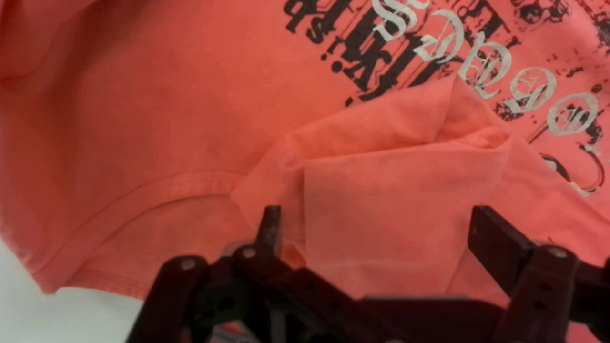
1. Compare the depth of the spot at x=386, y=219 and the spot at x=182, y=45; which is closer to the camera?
the spot at x=182, y=45
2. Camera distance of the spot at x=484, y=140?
7.0 in
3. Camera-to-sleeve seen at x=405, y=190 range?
7.2 in
